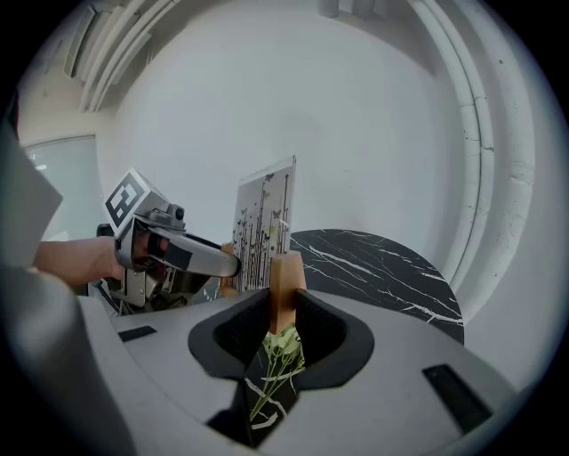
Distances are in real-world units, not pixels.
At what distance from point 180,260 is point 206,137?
82.0 centimetres

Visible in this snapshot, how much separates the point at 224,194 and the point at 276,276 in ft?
2.418

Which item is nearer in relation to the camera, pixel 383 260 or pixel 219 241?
pixel 383 260

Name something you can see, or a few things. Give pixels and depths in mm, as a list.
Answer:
- panel (264, 227): 120 mm

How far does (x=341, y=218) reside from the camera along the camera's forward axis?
65.7 centimetres

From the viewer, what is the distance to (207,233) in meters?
0.846

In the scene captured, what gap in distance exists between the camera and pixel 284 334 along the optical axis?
7.40 inches

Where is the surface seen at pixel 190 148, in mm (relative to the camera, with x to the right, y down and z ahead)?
(-580, -478, 660)

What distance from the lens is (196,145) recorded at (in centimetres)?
64.8

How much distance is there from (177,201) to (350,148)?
1141mm

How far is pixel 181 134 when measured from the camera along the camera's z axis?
0.638 meters

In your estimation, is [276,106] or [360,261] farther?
[276,106]

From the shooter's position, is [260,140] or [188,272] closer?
[188,272]

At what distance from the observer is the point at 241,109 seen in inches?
21.33

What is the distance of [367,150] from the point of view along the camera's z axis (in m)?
0.509

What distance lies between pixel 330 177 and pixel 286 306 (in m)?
0.621

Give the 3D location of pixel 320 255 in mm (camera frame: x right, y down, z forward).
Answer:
(137, 112, 498)

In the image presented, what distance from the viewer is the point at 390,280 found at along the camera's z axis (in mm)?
303
